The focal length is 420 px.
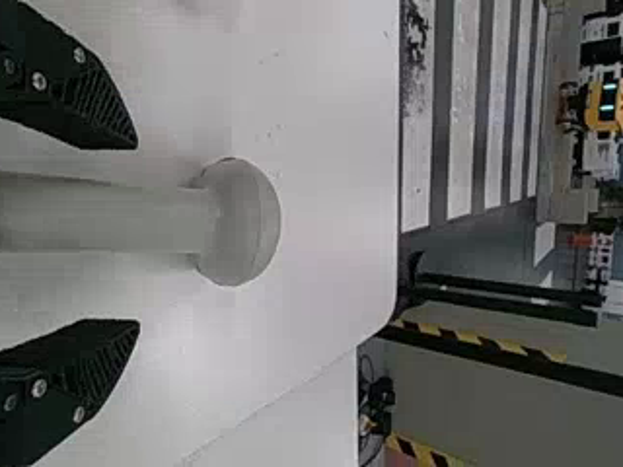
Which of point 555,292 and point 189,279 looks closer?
point 189,279

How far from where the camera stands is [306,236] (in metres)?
0.361

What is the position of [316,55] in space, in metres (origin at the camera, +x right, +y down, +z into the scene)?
(0.004, -0.148, 0.351)

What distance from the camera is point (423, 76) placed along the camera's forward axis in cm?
244.5

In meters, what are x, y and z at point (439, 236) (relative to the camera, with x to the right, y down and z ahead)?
(0.837, 0.019, 2.864)

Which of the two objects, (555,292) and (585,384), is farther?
(555,292)

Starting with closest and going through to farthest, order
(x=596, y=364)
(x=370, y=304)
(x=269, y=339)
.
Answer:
(x=269, y=339) < (x=370, y=304) < (x=596, y=364)

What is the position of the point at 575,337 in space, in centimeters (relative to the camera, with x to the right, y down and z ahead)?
(125.4, 49.8, 210.1)

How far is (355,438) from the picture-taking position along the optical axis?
542mm

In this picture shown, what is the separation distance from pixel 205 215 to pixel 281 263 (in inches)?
5.20

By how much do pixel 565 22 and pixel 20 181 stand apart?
25.170ft

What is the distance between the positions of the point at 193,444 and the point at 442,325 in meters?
2.112

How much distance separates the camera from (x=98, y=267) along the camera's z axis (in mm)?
213

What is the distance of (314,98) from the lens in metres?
0.354

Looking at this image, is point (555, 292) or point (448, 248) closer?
point (555, 292)

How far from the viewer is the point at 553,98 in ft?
19.305

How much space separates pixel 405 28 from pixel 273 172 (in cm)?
220.5

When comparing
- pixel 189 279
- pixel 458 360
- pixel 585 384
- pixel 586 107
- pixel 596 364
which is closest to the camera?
pixel 189 279

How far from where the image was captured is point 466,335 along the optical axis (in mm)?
2100

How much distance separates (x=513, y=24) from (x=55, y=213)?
4682 mm

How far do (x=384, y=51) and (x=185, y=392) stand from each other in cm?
37.6

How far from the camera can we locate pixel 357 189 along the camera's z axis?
42.4cm

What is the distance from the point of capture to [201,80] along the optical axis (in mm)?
257
